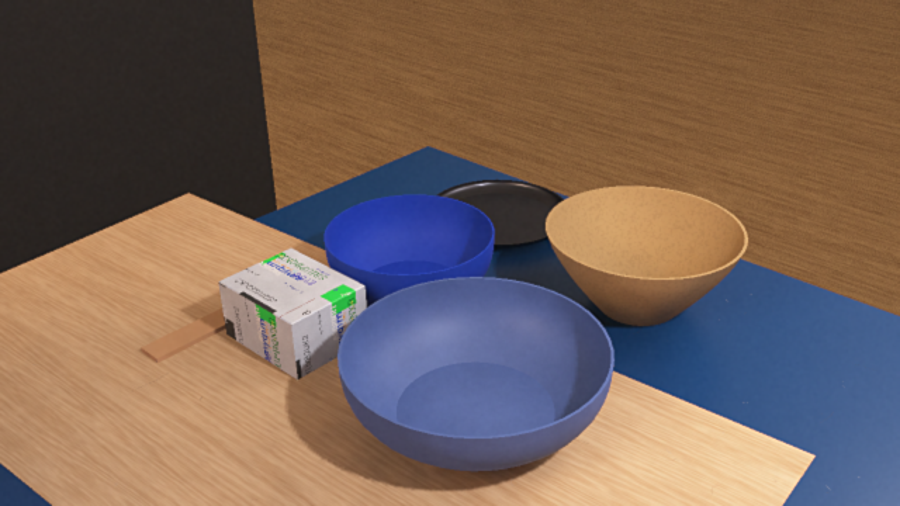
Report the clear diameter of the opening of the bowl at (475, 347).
17.6 centimeters

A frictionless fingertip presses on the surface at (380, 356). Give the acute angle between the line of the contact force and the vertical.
48°

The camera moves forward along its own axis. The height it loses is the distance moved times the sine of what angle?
29°

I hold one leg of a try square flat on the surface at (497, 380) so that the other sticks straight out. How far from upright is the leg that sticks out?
0°

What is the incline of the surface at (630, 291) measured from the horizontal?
62°

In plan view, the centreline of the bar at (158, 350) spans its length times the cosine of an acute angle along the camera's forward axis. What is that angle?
43°

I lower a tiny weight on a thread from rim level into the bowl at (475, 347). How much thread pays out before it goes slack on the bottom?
5.1 centimeters

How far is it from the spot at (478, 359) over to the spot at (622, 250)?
18.0 centimeters

